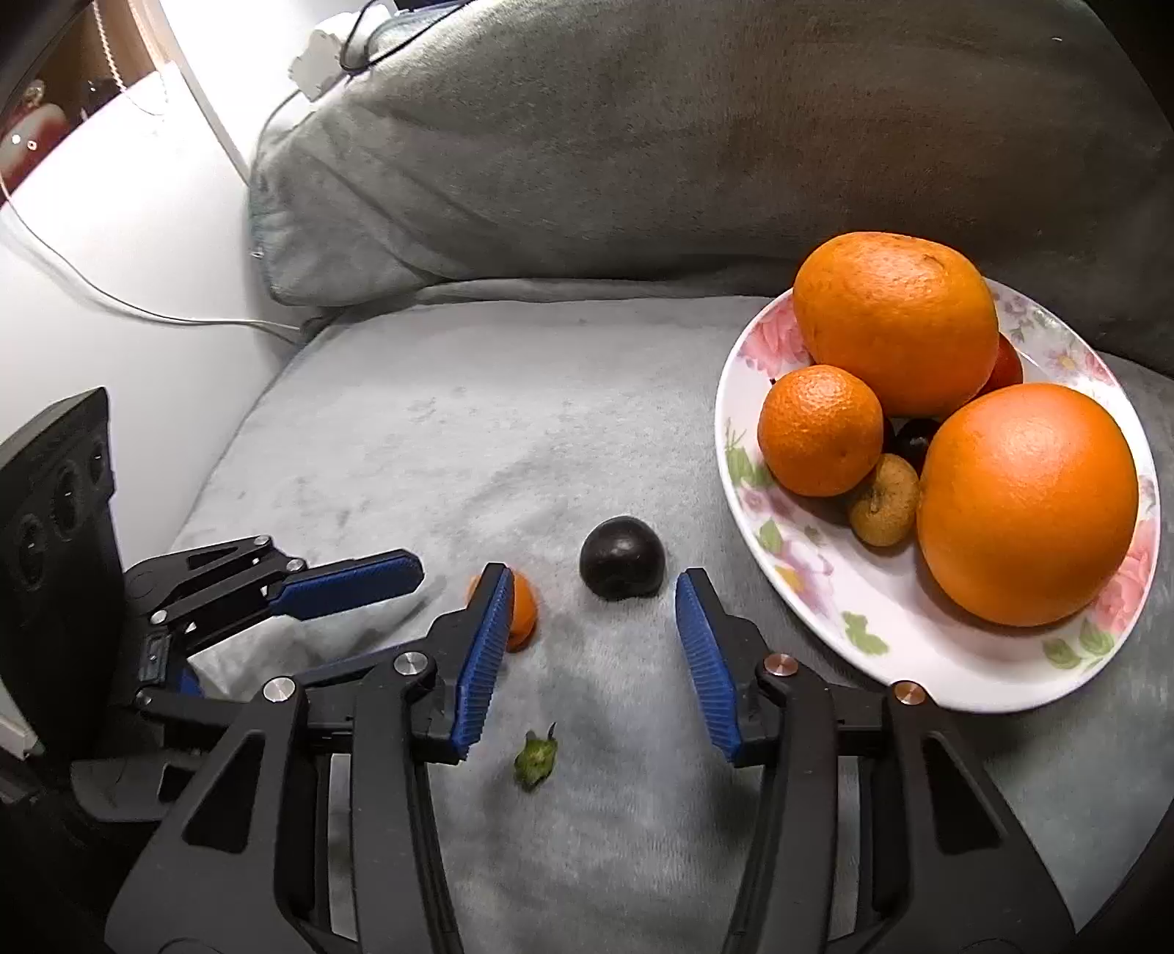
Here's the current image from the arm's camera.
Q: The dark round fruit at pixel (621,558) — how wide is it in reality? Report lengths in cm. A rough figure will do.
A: 3
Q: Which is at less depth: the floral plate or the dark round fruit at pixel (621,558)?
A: floral plate
